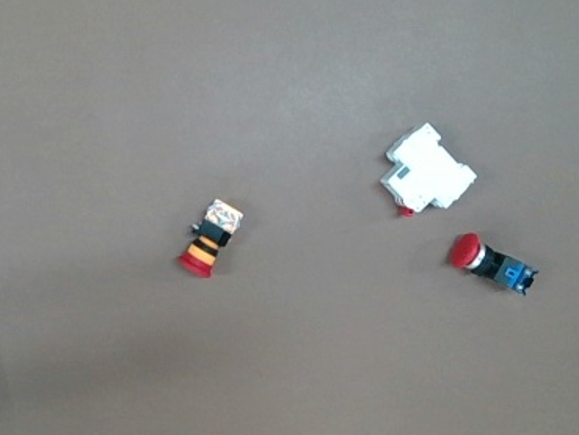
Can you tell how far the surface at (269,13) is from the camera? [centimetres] 61.9
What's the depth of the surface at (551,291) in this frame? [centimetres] 66.7
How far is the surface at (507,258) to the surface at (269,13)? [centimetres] 34.0
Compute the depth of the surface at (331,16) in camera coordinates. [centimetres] 62.5
